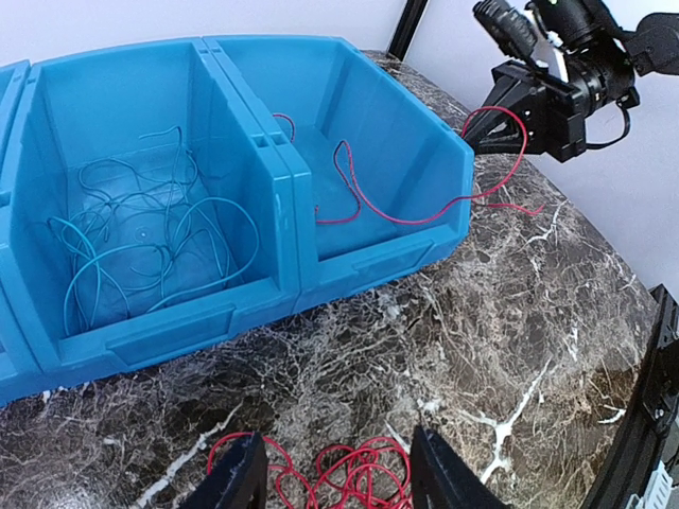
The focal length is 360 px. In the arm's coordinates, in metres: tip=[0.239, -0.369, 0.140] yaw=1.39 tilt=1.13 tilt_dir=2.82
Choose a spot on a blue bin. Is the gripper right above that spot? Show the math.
Blue bin: pixel (414, 163)
Going straight down, the gripper lands at: (279, 480)
Gap right in the picture ≈ 0.086 m
Gap up in the picture ≈ 0.230 m
Picture right, in the arm's axes = (cos(yaw), sin(yaw)) = (cos(1.39), sin(1.39)) = (0.180, 0.984)
Picture up, in the arm's axes = (-sin(yaw), cos(yaw)) = (-0.984, 0.180)
Move = gap right * picture right + gap up * picture up = 0.086 * (0.180, 0.984) + 0.230 * (-0.984, 0.180) = (-0.211, 0.126) m
New position = tip + move = (0.239, -0.369) + (-0.211, 0.126) = (0.028, -0.243) m
Length of the move = sqrt((-0.211)^2 + 0.126^2) = 0.246 m
Lined up (within 0.02 m)? 0.246 >= 0.02, so no
